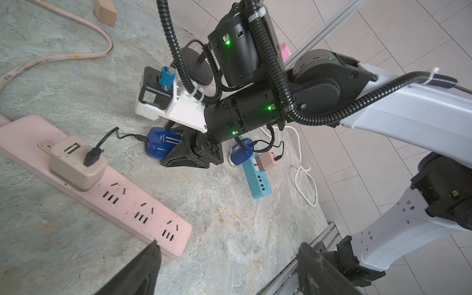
Left or right: where is the pink power strip at (115, 198) relative to the jaws?
Answer:
left
How far past the fingertips, in the pointing direction, is the pink power strip at (115, 198)?
Answer:
approximately 0.102 m
